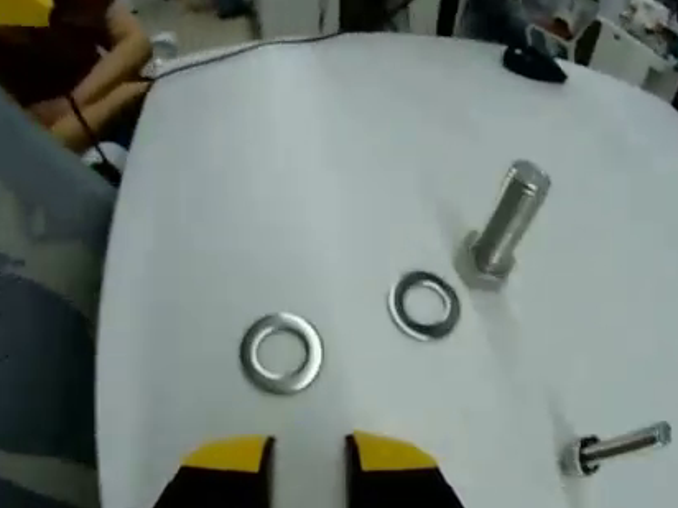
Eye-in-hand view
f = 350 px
Compute the depth of the table at pixel (301, 143) in camera coordinates. Report lengths in inches. A rough figure will do.
9 inches
Let me know the depth of the spot at pixel (372, 71). Report lengths in inches. A rough figure will do.
12 inches
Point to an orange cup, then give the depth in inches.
Not in this picture
Measure the spot at pixel (277, 178) to the spot at pixel (496, 406), straight line. Report lengths in inches. A rough figure will do.
7 inches
